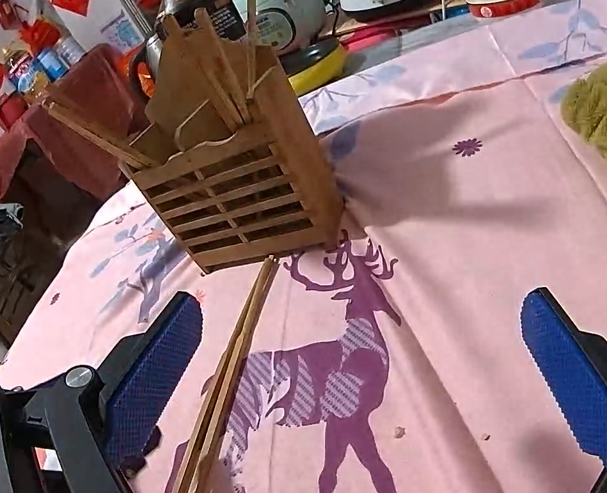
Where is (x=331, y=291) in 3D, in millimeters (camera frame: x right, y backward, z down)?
(19, -278, 32)

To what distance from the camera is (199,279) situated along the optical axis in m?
0.37

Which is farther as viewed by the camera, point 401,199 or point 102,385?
point 401,199

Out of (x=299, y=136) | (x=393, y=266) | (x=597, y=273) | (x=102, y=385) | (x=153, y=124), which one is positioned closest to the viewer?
(x=102, y=385)

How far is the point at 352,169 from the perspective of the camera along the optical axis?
0.37 metres

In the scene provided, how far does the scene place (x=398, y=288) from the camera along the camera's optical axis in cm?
24.5

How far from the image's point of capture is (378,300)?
0.25 m

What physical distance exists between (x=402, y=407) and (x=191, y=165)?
22.2 cm

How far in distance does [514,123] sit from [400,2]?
1.753ft

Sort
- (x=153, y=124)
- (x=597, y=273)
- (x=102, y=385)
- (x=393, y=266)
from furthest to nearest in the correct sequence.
(x=153, y=124)
(x=393, y=266)
(x=597, y=273)
(x=102, y=385)

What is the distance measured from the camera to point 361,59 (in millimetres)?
632

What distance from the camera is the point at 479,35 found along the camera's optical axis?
0.41 m

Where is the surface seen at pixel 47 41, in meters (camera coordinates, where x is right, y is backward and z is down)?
(-1.939, -2.130, -1.343)

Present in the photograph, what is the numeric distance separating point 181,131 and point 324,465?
243mm

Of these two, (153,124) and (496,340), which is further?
(153,124)

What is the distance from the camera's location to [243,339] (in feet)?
0.93

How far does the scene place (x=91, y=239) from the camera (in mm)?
616

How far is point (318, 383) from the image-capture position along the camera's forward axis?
0.23 metres

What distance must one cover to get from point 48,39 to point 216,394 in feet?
9.94

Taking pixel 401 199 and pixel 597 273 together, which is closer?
pixel 597 273

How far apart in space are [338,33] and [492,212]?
27.93 inches

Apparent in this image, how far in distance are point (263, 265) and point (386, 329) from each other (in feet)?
0.44

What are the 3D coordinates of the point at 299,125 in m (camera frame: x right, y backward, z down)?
(-0.004, -0.296, -0.093)
